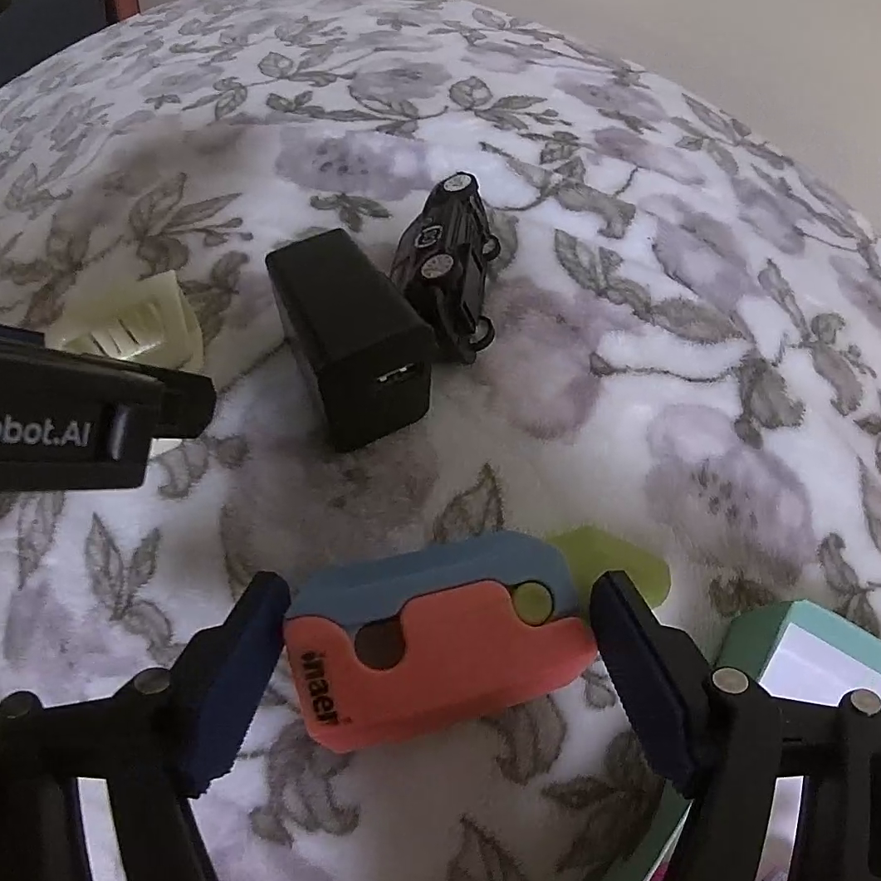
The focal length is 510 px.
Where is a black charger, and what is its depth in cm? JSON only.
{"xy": [363, 349], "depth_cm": 11.4}
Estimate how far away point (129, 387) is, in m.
0.070
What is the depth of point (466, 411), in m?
0.154
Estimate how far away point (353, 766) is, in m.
0.109
